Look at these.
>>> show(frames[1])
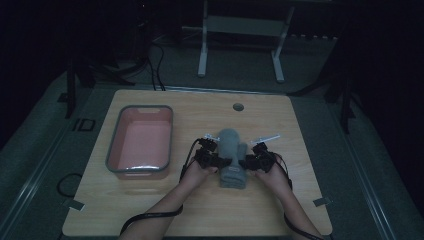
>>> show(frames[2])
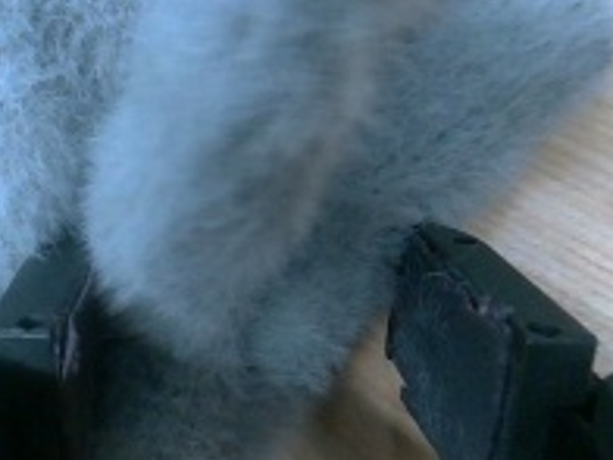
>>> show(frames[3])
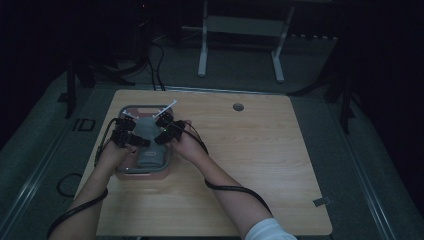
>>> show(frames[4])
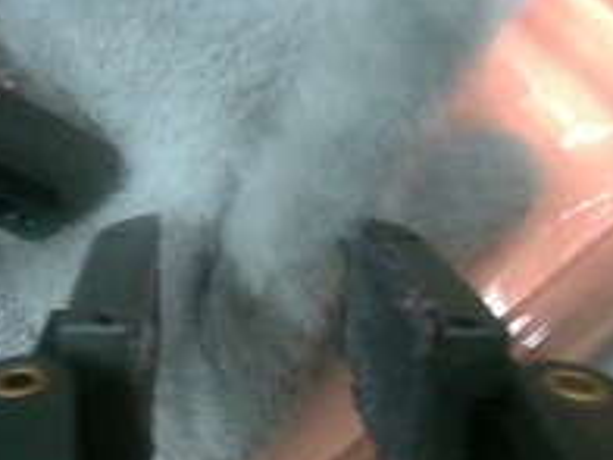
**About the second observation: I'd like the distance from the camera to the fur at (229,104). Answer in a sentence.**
The distance from the camera to the fur at (229,104) is 8.2 centimeters.

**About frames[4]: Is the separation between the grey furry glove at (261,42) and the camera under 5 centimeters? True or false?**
False.

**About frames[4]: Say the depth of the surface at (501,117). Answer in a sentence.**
From where the picture was taken, the surface at (501,117) is about 19.6 centimeters away.

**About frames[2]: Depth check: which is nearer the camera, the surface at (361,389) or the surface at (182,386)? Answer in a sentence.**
When the surface at (361,389) and the surface at (182,386) are compared by distance to the camera, the closer is the surface at (182,386).

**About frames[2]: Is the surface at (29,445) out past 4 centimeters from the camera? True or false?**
True.

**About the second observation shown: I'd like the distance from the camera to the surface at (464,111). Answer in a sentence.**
The estimated depth of the surface at (464,111) from the camera is 10.4 centimeters.

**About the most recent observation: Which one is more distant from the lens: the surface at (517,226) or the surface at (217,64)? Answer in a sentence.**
Between the surface at (517,226) and the surface at (217,64), the object deeper in the scene is the surface at (517,226).

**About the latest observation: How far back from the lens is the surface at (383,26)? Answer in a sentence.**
Seen from the camera, the surface at (383,26) lies at a depth of 11.8 centimeters.

